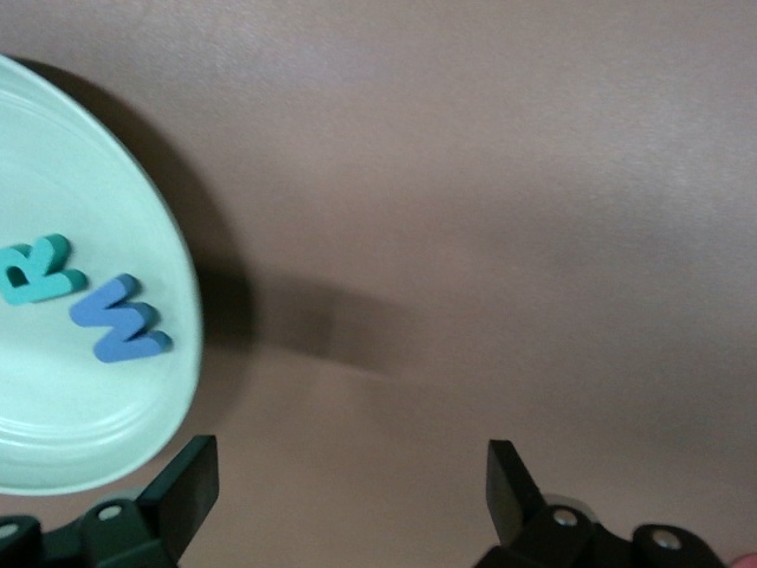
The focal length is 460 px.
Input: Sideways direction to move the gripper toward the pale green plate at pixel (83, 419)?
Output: left
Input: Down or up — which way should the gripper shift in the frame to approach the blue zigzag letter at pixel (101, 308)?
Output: up
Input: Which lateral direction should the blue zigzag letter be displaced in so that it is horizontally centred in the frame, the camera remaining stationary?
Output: right
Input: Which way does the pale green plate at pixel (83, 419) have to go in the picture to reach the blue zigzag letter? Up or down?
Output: up
